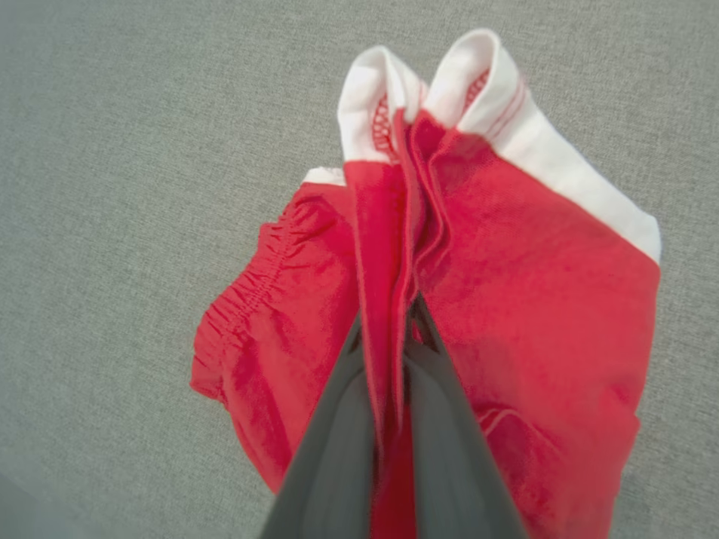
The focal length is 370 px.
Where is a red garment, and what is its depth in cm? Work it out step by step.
Location: (501, 223)
Opposite edges: (288, 206), (634, 410)
Span in pixels = sqrt((634 - 288)^2 + (410 - 206)^2) = 402 px
Real span ≈ 15.8 cm
Depth = focal length * real span / span in pixels = 370 * 15.8 / 402 = 14.5 cm
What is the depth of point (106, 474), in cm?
21.3
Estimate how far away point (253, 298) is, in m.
0.146
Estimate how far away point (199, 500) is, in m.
0.196
